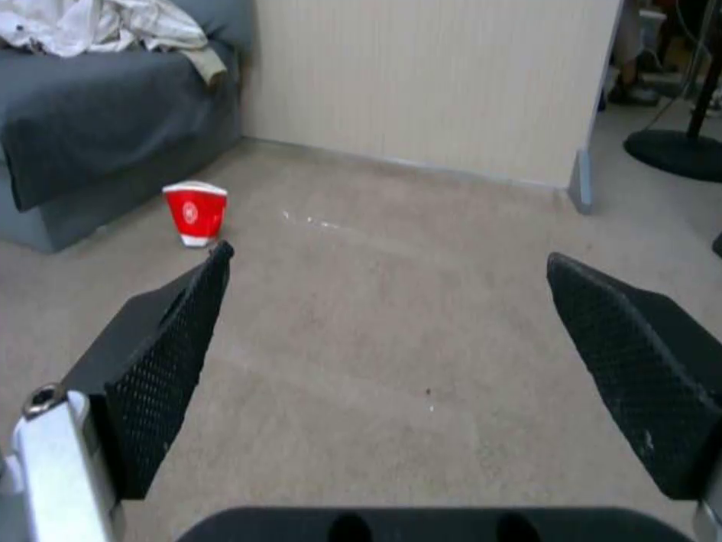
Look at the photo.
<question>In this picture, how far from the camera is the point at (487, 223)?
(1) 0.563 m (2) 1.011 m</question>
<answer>2</answer>
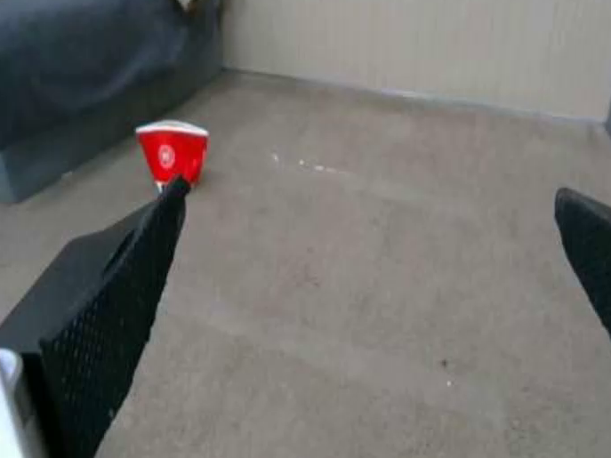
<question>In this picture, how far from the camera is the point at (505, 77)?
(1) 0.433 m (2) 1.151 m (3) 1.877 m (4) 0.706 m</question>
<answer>2</answer>
